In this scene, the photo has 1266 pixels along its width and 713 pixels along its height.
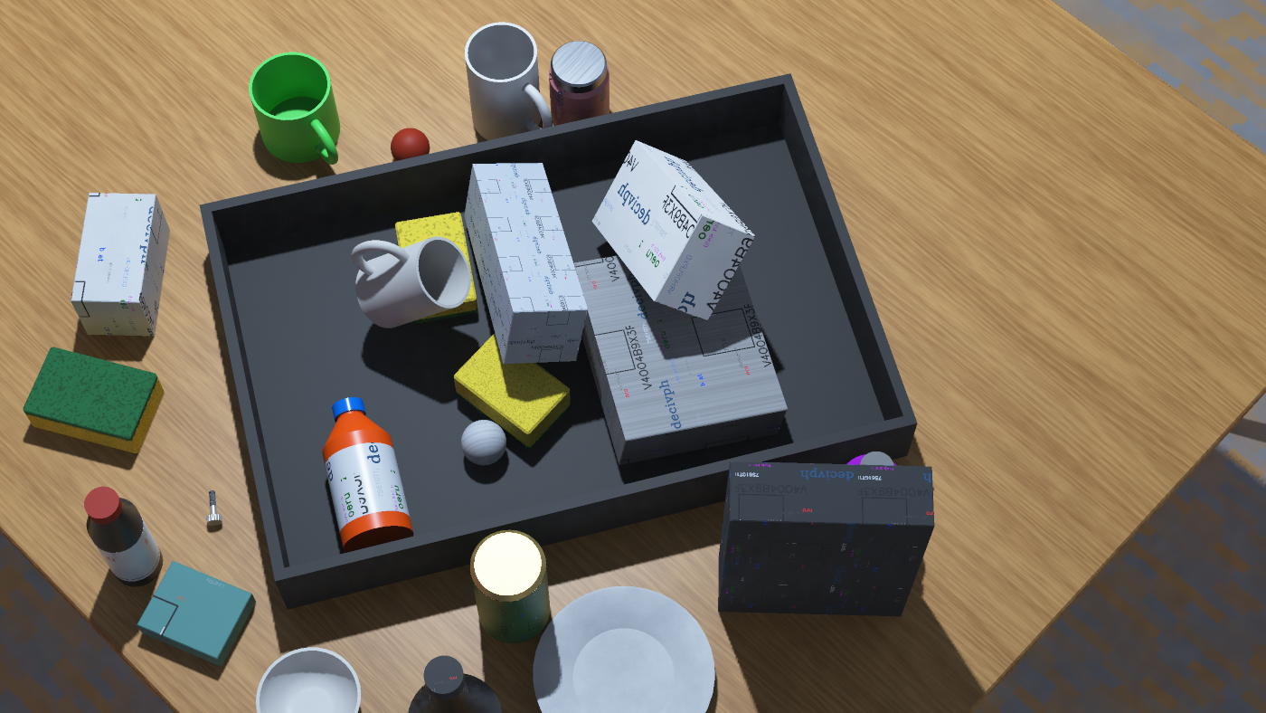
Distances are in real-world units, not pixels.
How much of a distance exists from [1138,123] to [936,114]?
209 millimetres

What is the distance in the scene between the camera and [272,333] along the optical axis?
2.00 meters

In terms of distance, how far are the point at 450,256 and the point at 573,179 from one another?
0.20 m

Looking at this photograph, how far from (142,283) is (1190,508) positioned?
1563 mm

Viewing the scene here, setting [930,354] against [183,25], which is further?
[183,25]

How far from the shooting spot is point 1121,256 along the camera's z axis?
2.05 meters

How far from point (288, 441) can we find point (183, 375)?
0.13 m

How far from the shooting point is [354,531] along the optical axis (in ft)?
6.05

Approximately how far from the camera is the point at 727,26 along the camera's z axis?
216.8 centimetres

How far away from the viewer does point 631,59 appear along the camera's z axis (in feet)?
7.05

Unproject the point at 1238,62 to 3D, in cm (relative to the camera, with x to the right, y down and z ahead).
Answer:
(94.4, -45.7, 318.1)

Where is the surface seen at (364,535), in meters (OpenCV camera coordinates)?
(-0.243, 0.162, 1.846)

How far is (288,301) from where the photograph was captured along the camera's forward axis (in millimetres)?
2015

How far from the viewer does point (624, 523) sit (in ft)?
6.26

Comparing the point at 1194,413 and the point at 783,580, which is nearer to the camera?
the point at 783,580

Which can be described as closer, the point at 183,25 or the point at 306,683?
the point at 306,683

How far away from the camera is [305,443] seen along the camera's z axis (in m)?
1.95
